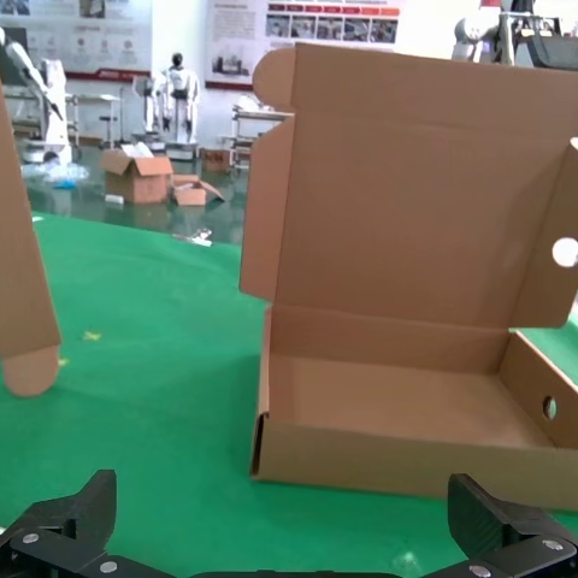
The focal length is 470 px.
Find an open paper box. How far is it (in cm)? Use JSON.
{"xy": [438, 363], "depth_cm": 45.1}
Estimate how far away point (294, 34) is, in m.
4.734
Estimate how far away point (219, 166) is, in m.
4.752
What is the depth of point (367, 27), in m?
4.622
